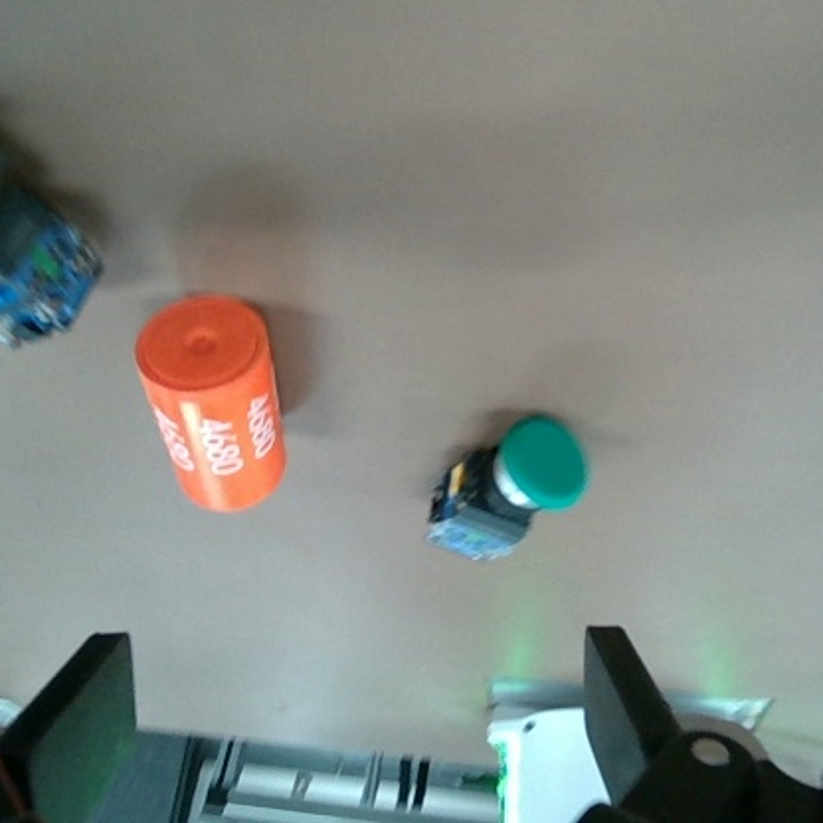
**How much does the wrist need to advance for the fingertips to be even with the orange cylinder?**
Approx. 9.7cm.

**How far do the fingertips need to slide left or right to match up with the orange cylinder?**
5.7cm to the left.

